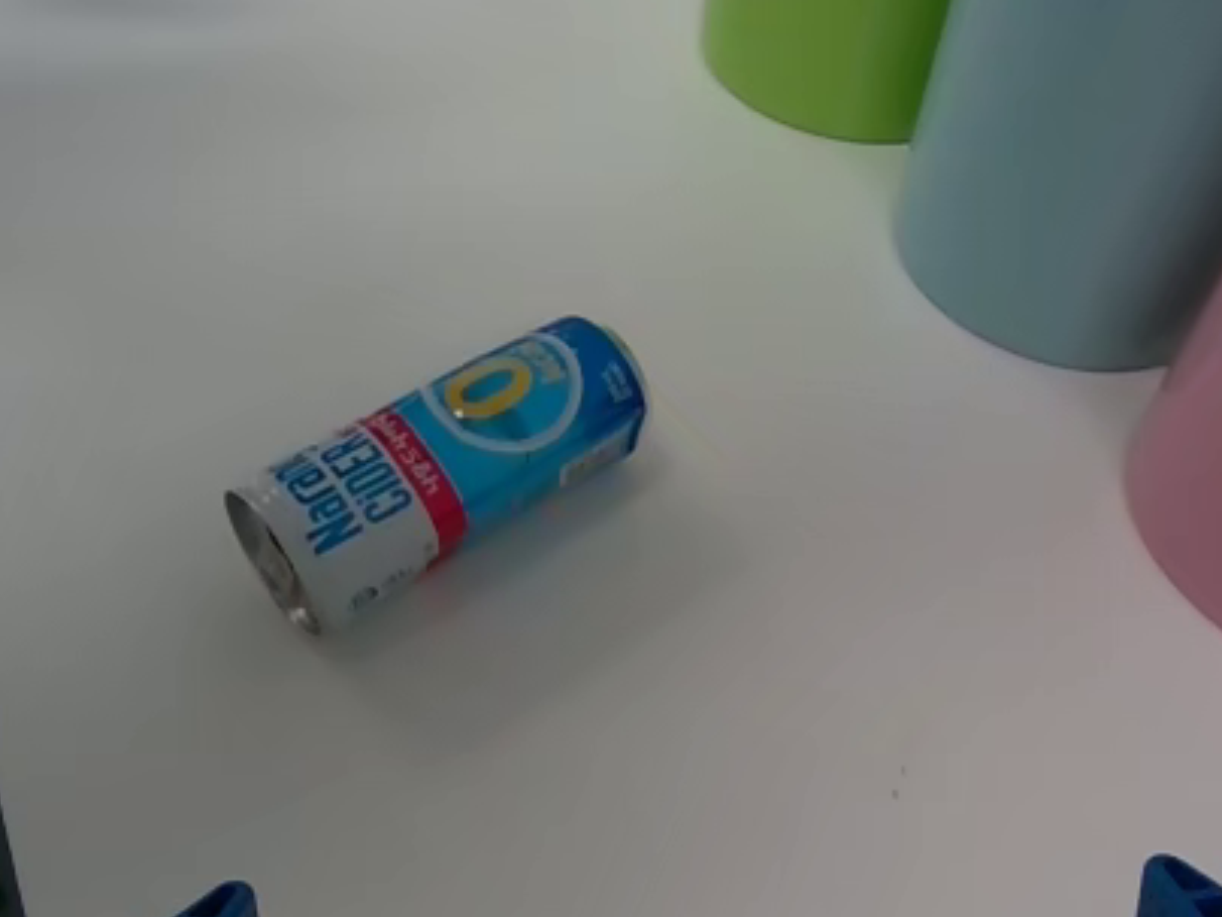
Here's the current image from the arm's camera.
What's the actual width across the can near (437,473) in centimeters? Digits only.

4.9

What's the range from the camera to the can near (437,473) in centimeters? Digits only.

36.0

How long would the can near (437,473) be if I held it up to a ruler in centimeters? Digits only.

13.8

